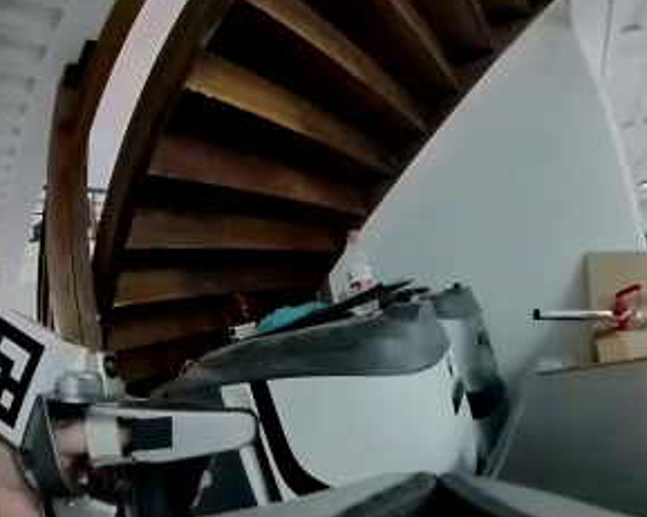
1. Point (504, 374) or point (614, 417): which one is farther away from the camera? Tell me briefly.
Point (504, 374) sits farther back.
2. What's nearer the camera in this picture, point (455, 448) or point (122, 260)? Tell me briefly.
point (455, 448)
3. Can you tell how far point (554, 233) is from the camera? Round it. Tell me briefly.
About 1.4 meters.
4. Looking at this photo, is point (274, 298) farther from the camera than point (585, 79)? Write 1 for yes and 0 for no.
1
5. I need the actual distance from point (614, 417) to point (585, 79), not the on-screen one. Round it. Tell me briefly.
Estimated: 1.8 meters.
